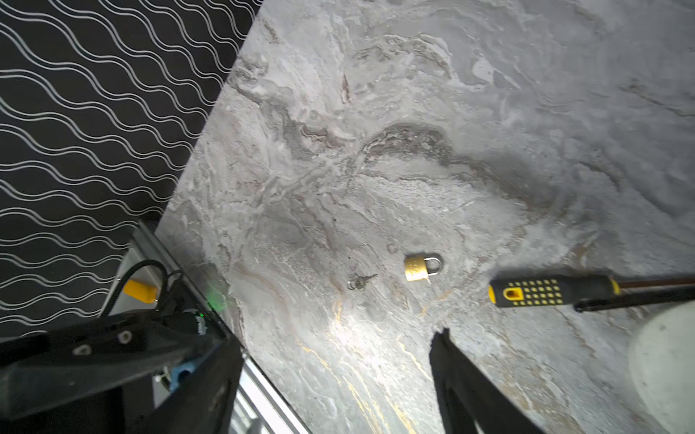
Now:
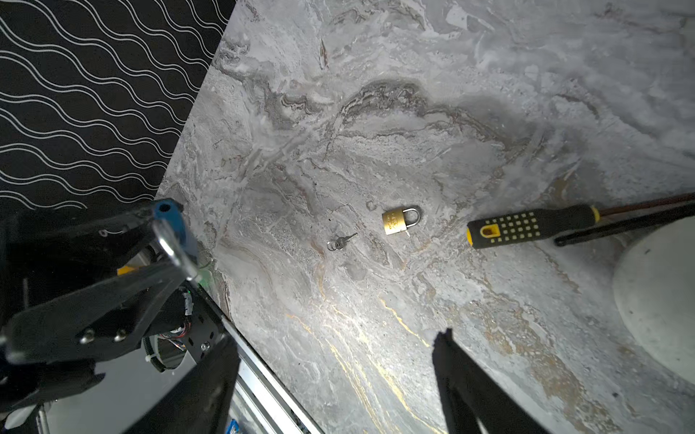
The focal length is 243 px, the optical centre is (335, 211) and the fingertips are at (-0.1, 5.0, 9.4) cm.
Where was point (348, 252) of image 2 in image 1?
[368, 292]
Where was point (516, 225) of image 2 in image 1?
[539, 291]
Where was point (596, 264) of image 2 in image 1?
[612, 332]
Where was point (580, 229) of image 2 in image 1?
[599, 298]
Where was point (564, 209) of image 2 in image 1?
[585, 278]
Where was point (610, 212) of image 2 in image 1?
[628, 286]
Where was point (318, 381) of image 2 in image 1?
[334, 417]
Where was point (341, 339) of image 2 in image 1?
[359, 378]
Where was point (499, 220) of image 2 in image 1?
[522, 283]
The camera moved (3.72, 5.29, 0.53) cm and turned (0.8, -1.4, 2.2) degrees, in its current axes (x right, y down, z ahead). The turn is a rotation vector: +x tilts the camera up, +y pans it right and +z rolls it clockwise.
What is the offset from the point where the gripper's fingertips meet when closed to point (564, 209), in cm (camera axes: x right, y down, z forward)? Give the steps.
Match in image 1: (585, 278)
Lens distortion: small
Without the rotation = (585, 278) rotated by (-0.8, 1.4, -2.2) degrees = (601, 273)
Shift in y = 273 − 209 = 64 px
Pixels from centre = 273 − 211 = 62 px
Depth = (focal length × move down − pixels from centre × move ahead) ÷ shift = (243 × 5.29 − 62 × 0.53) ÷ 64 = (1285.47 − 32.86) ÷ 64 = 1252.61 ÷ 64 = 19.6 cm
Right of the camera = (x − centre x) × depth ÷ focal length = (564 − 335) × 19.6 ÷ 243 = 18.5 cm
Down from the camera = (y − centre y) × depth ÷ focal length = (209 − 211) × 19.6 ÷ 243 = -0.2 cm
Offset = (right, down, depth) − fingertips = (18.5, -0.2, 19.6) − (-0.1, 5.0, 9.4) = (18.6, -5.2, 10.2) cm
Between the fingers? no
